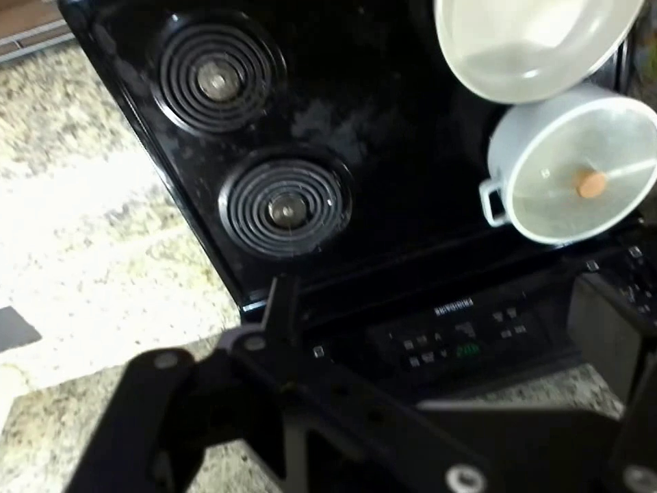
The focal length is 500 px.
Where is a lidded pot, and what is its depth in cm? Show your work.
Position in the image: (564, 164)
Opposite edges: (490, 137), (648, 192)
Apparent span = sqrt((648 - 490)^2 + (192 - 137)^2) = 167 px
Real span: about 25.9 cm
Distance from the camera = focal length * real span / apparent span = 500 * 25.9 / 167 = 77.5 cm
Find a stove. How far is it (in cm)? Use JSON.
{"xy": [410, 185], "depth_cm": 84.8}
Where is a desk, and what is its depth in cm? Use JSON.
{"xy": [75, 219], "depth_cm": 84.8}
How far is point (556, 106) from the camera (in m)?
0.700
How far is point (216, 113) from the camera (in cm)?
71.4
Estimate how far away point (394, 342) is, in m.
0.850
